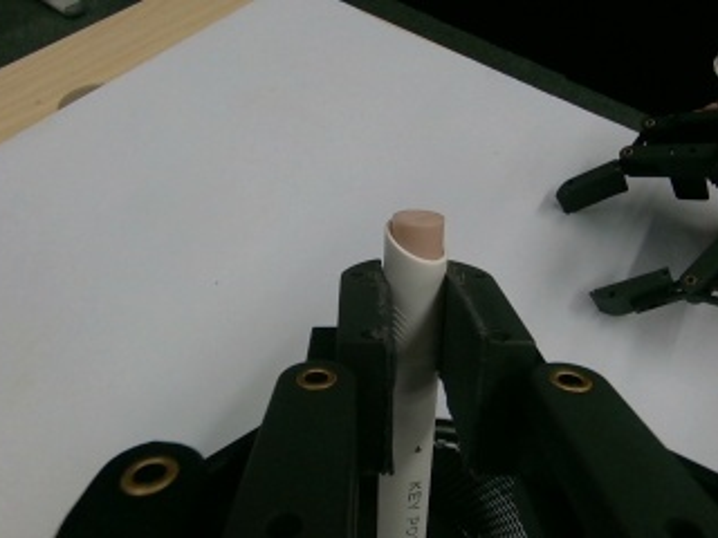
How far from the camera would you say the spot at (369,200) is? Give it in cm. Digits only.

30.6

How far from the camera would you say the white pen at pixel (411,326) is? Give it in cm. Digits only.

10.5

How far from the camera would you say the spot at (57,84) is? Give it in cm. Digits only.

37.9

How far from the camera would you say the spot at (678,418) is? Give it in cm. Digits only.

24.2

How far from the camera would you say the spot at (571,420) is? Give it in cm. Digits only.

6.1

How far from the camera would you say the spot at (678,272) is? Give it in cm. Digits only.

29.4

